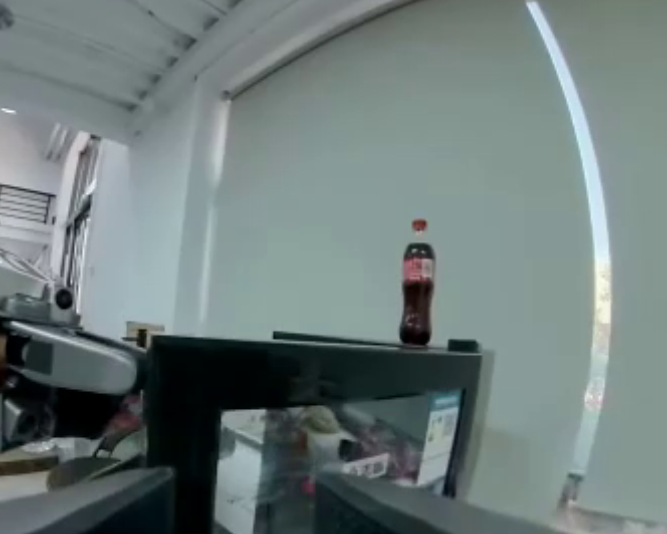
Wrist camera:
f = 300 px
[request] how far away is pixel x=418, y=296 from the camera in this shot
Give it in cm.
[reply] Around 60.0 centimeters.
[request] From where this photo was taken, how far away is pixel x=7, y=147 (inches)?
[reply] The depth is 149.5 inches.
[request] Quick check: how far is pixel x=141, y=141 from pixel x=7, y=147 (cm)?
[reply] Best guess: 518.9 centimeters.
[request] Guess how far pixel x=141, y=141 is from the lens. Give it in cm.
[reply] Approximately 219.7 centimeters.
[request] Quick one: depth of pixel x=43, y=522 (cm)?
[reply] Pixel x=43, y=522 sits about 2.7 centimeters away.
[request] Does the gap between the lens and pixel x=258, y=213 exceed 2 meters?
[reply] no
